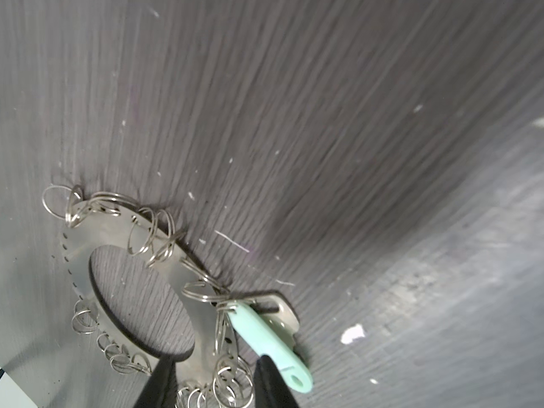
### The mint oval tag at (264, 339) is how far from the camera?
Close to 128mm.

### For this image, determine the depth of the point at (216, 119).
I'd say 98mm.

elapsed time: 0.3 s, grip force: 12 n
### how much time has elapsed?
0.3 s has elapsed.

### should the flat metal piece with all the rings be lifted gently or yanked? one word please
gently

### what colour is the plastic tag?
it's a pale mint green.

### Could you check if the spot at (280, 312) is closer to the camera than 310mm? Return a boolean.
True

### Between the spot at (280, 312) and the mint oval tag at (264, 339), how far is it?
14mm

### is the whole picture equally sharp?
no, the right side looks blurrier than the area around the metal rings.

